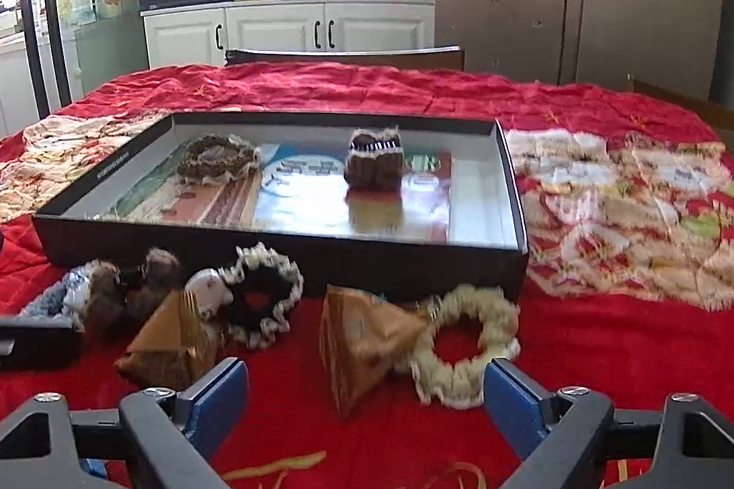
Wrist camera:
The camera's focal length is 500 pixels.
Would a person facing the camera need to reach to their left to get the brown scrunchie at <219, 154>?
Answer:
No
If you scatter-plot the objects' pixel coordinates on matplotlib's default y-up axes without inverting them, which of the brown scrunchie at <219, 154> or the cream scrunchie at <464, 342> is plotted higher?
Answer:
The cream scrunchie
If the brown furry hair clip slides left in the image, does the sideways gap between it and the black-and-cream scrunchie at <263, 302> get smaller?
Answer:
Yes
